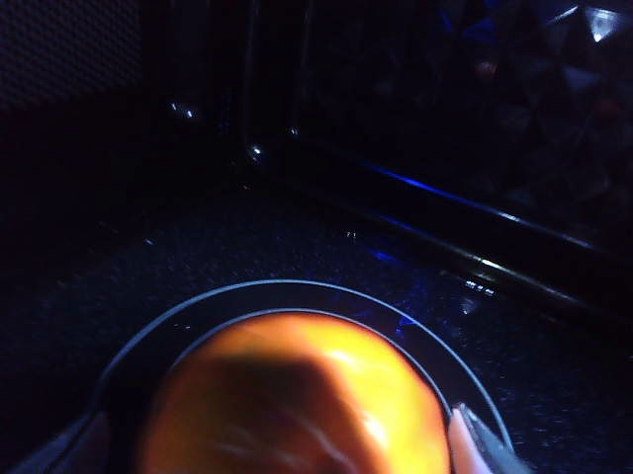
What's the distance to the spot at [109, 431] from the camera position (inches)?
3.5 in
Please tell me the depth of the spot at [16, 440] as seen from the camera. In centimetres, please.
14.8 cm
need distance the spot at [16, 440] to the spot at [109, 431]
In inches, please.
3.5 in
